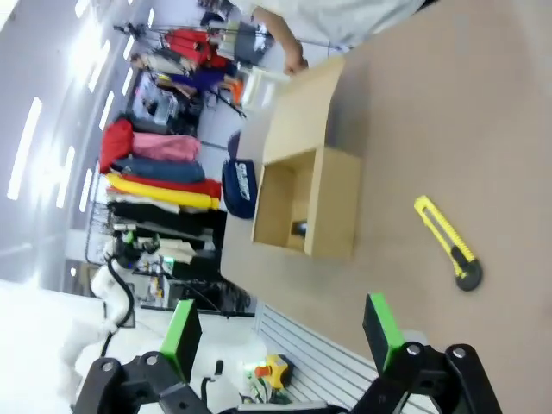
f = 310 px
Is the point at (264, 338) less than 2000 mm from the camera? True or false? True.
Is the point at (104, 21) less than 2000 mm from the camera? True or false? False.
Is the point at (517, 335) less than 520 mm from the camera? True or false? True.
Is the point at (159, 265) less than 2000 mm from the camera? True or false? False.
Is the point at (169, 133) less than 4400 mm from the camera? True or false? True.
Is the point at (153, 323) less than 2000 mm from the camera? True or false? True.
